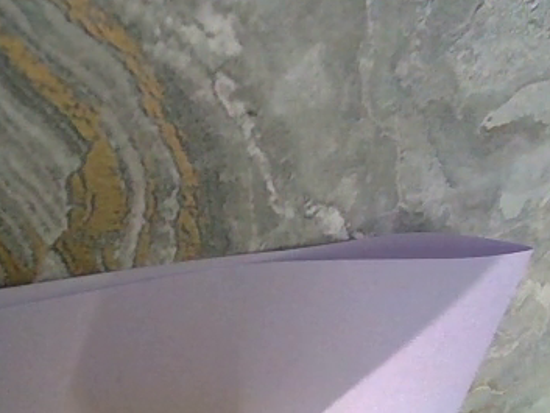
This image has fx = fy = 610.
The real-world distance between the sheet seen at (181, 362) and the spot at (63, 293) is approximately 2.0 cm.
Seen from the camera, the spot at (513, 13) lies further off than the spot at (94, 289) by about 3.5 cm.
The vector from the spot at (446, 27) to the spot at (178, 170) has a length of 4.5 cm.
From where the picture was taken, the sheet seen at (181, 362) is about 7.4 cm away.
